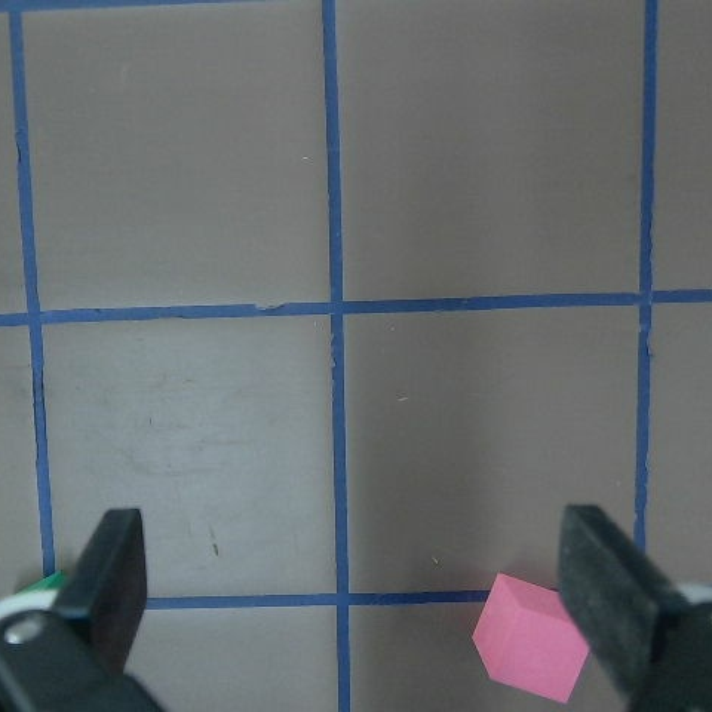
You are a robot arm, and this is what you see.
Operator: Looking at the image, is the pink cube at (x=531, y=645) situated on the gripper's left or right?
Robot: right
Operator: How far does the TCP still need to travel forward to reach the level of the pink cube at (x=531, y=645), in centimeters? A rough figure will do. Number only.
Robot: 30
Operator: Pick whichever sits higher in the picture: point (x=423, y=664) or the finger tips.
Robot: the finger tips
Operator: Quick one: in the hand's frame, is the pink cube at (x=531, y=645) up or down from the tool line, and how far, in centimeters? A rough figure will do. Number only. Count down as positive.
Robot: 24
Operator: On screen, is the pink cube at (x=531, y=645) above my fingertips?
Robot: no
